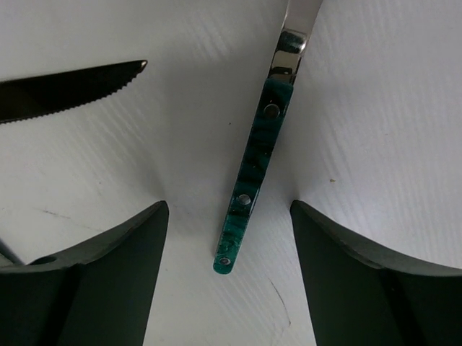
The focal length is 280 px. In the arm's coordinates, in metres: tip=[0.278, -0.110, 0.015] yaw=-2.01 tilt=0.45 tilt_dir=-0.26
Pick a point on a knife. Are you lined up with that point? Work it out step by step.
Knife: at (302, 11)
Spot straight below the gripper: (229, 209)
Gap right in the image ≈ 0.029 m
Gap up in the image ≈ 0.091 m
Image right, in the arm's axes = (cos(yaw), sin(yaw)) = (cos(-2.01), sin(-2.01)) = (-0.425, -0.905)
Image up, in the arm's axes = (-sin(yaw), cos(yaw)) = (0.905, -0.425)
Move = gap right × image right + gap up × image up = 0.029 × (-0.425, -0.905) + 0.091 × (0.905, -0.425) = (0.070, -0.065) m
Goal = tip + move = (0.278, -0.110) + (0.070, -0.065) = (0.348, -0.175) m
Distance to move = √(0.070² + (-0.065)²) = 0.096 m
Lined up (within 0.02 m)? 0.096 ≥ 0.02, so no
